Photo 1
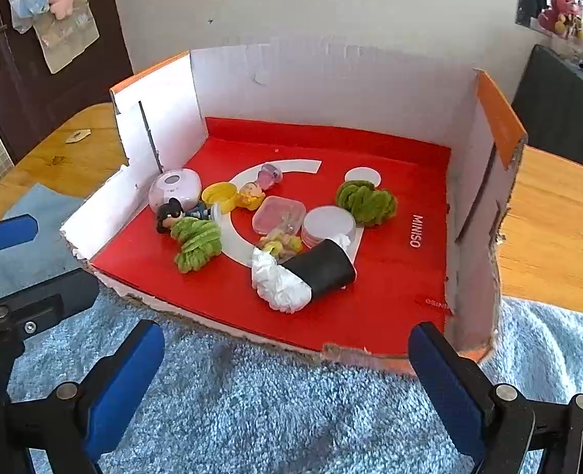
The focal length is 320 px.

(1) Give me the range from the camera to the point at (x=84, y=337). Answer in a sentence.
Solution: The z-distance from the camera to the point at (x=84, y=337) is 18.2 centimeters.
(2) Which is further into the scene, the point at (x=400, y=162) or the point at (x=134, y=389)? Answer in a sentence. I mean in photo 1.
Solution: Looking at the point at (x=400, y=162) and the point at (x=134, y=389), the one further back is the point at (x=400, y=162).
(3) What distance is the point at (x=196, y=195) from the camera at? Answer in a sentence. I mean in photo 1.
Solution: The camera depth at the point at (x=196, y=195) is 25.0 centimeters.
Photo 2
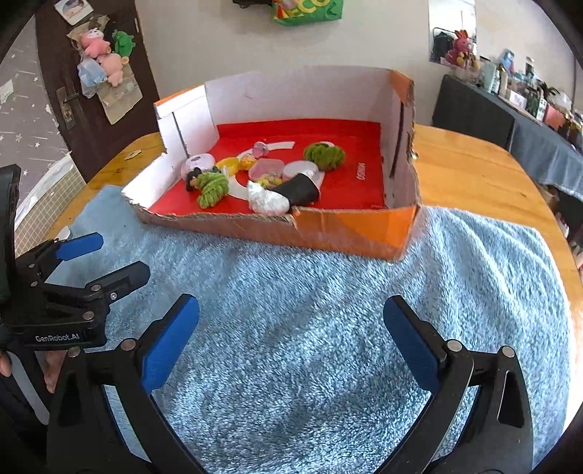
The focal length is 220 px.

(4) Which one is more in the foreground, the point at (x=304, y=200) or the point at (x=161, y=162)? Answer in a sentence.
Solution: The nearer to the camera, of the point at (x=304, y=200) and the point at (x=161, y=162), is the point at (x=304, y=200).
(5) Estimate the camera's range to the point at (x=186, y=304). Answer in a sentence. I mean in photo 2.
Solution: Measured from the camera, the point at (x=186, y=304) is 9.4 centimeters away.
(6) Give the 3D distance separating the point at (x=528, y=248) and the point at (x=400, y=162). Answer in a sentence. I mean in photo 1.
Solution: The real-world distance between the point at (x=528, y=248) and the point at (x=400, y=162) is approximately 14.3 centimeters.
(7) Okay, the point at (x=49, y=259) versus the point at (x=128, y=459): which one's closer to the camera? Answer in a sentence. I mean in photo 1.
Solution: Looking at the point at (x=49, y=259) and the point at (x=128, y=459), what sits nearer the lens is the point at (x=128, y=459).
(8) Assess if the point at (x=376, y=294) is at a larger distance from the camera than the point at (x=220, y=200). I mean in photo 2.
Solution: No.
